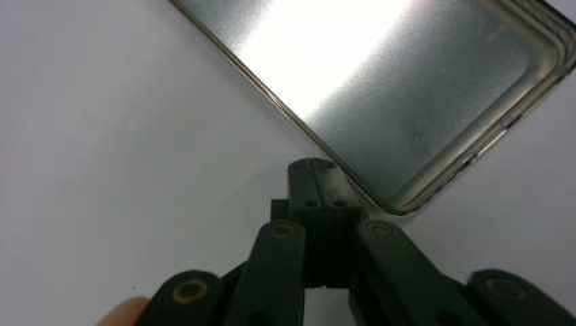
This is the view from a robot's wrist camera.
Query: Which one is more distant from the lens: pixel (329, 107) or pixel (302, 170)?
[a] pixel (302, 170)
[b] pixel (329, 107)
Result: [b]
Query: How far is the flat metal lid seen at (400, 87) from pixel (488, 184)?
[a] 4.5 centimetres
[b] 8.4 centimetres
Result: [a]
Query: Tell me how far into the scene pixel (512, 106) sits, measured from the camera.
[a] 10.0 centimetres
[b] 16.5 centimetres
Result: [a]
